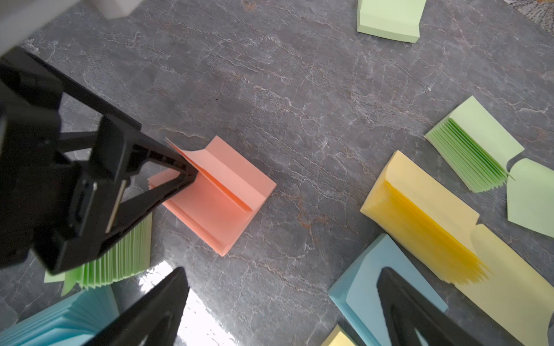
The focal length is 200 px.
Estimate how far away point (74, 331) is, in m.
0.14
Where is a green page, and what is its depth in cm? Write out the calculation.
Location: (389, 19)
Edges: (357, 20), (419, 21)
Size in pixels = √((419 − 357)² + (21 − 20)²) = 62 px
Physical size ≈ 8.3 cm
Distance = focal length × physical size ÷ size in pixels = 200 × 8.3 ÷ 62 = 26.8 cm
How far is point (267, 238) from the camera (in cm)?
19.5
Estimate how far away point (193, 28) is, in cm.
24.7
